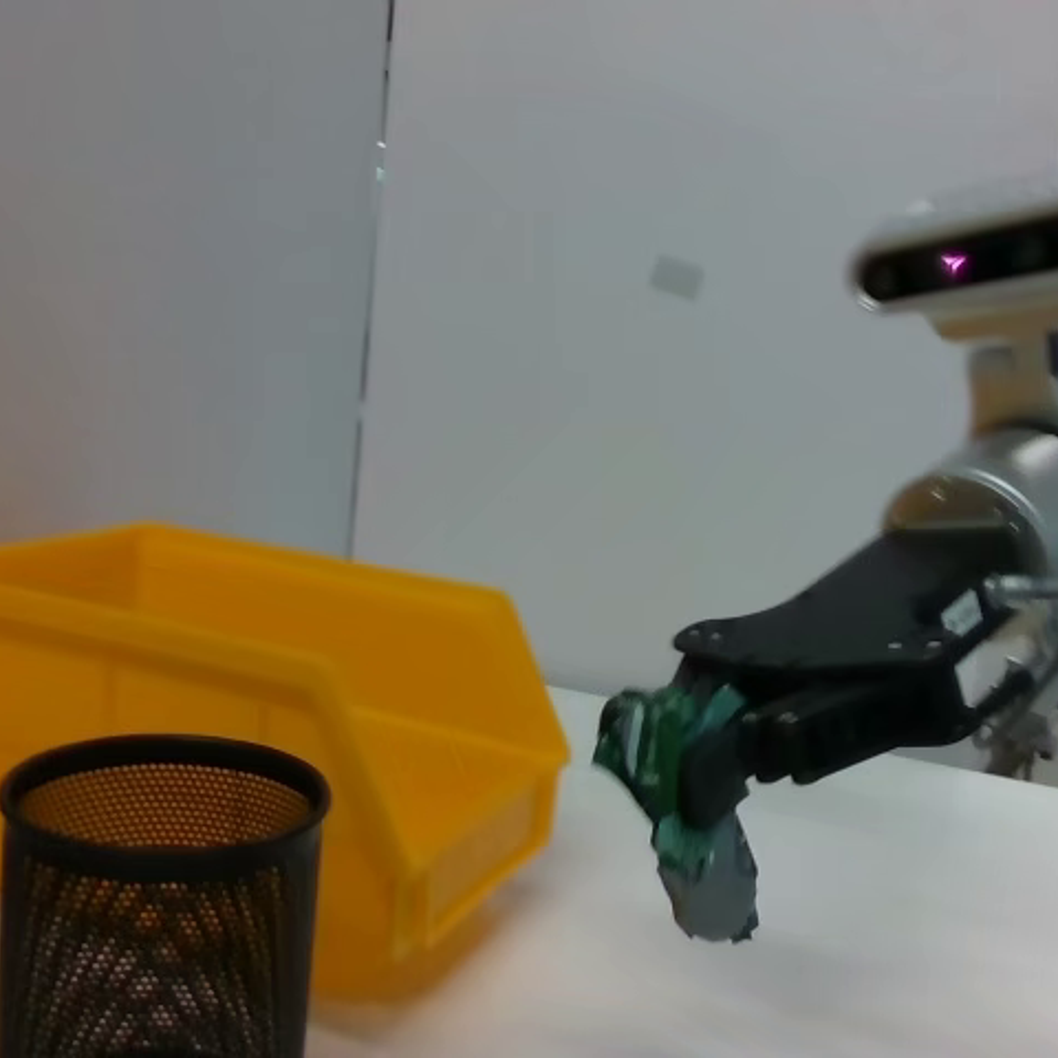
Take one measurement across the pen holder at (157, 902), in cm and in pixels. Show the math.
Actual size ≈ 7.4 cm
Edges: (2, 896), (313, 899)
Size in the image = √((313 - 2)² + (899 - 896)²) = 311 px
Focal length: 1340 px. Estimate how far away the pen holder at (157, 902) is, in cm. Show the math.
Depth = focal length · actual size / size in the image = 1340 · 7.4 / 311 = 31.9 cm
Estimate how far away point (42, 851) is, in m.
0.314
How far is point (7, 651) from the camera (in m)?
0.475
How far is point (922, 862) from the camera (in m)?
0.629
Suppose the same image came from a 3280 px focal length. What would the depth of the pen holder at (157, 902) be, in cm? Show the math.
Depth = focal length · actual size / size in the image = 3280 · 7.4 / 311 = 78.0 cm
